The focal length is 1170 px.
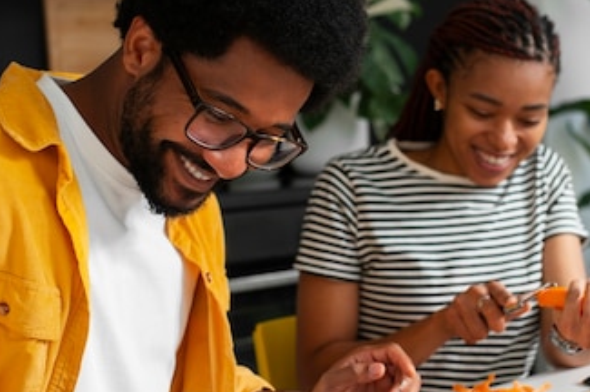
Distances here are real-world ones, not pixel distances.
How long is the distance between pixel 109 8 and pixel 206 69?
3006 mm

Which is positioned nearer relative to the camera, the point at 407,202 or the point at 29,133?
the point at 29,133

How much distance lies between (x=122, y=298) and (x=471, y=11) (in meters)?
0.98

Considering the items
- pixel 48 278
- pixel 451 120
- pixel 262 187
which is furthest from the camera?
pixel 262 187

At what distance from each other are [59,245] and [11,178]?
0.11 m

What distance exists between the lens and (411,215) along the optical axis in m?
2.36

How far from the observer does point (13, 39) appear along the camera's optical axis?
4.19 m

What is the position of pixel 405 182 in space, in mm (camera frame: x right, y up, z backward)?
(226, 28, -2386)

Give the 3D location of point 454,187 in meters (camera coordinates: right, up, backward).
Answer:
(0.33, 0.02, -2.39)

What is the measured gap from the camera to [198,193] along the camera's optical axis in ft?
5.13

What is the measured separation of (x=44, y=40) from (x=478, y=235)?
2.36m

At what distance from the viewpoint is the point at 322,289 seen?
2.29m

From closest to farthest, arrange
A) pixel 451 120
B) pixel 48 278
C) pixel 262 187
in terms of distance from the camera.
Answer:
pixel 48 278 < pixel 451 120 < pixel 262 187

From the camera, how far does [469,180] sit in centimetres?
240

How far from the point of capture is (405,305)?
7.61 ft

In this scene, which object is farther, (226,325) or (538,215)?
(538,215)

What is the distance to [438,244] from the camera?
2354mm

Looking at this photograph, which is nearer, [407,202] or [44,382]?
[44,382]

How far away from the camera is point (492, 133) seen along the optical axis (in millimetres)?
2224

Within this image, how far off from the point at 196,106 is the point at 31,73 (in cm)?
35

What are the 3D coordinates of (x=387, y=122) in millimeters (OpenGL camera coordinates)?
(338, 268, -4283)

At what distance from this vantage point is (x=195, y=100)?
147 cm

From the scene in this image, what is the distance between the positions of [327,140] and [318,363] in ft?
7.46
